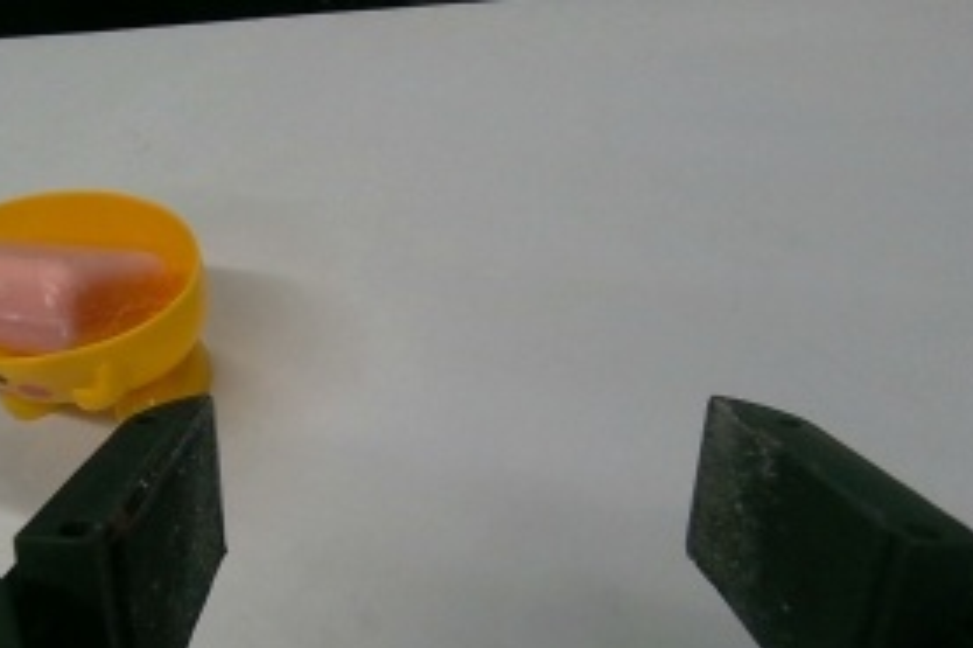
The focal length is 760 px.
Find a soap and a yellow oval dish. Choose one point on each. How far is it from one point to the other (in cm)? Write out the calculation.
Soap: pixel (5, 295), depth ≈ 21.5 cm
Yellow oval dish: pixel (141, 369), depth ≈ 22.8 cm
Offset across the image ≈ 4.0 cm
Depth offset = 22.8 - 21.5 = 1.3 cm
Straight-line distance = sqrt(offset across the image^2 + depth offset^2) = sqrt(4.0^2 + 1.3^2) = 4.2 cm
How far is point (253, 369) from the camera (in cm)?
27.2
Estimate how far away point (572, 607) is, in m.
0.194
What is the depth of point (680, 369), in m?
0.230
